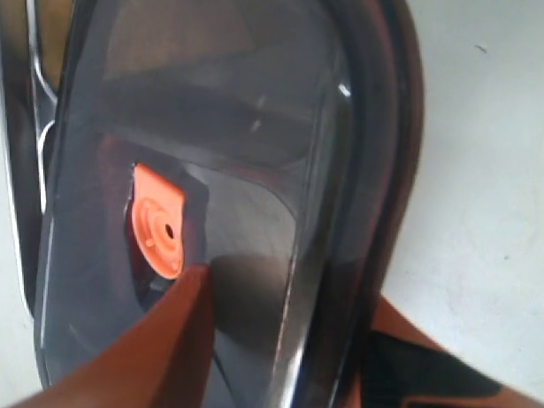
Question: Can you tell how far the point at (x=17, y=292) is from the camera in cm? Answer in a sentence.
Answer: The point at (x=17, y=292) is at a depth of 34.8 cm.

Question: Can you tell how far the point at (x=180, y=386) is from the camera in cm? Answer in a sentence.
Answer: The point at (x=180, y=386) is at a depth of 8.3 cm.

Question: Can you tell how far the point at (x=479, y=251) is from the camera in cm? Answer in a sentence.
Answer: The point at (x=479, y=251) is at a depth of 16.6 cm.

